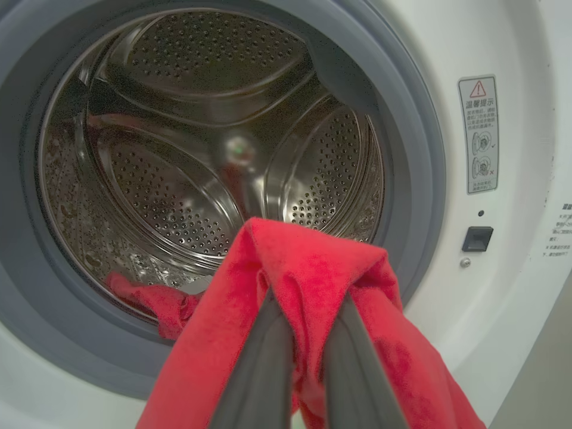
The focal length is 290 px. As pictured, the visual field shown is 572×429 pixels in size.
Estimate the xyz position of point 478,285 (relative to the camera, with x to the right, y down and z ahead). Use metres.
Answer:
(0.171, 0.063, 0.240)

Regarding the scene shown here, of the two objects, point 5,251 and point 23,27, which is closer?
point 23,27

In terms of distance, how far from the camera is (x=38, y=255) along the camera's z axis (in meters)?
0.237

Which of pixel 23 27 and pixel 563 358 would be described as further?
pixel 563 358

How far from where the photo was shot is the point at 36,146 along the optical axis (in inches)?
9.25

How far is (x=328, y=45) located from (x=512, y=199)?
7.02 inches

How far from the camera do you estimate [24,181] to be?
22.6 cm

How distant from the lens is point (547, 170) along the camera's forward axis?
191 mm

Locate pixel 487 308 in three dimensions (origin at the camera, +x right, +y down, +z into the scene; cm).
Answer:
(18.0, 8.4, 23.9)

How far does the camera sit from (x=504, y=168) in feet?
0.666

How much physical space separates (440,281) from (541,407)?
0.637 m

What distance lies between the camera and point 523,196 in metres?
0.207

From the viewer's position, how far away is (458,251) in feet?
0.744

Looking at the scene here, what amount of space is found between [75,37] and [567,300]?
137.0 cm

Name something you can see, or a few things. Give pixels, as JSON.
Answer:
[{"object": "steel perforated drum", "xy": [193, 149]}]

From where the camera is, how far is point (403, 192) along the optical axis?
214 mm

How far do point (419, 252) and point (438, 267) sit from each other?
30mm

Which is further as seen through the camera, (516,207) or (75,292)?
(75,292)
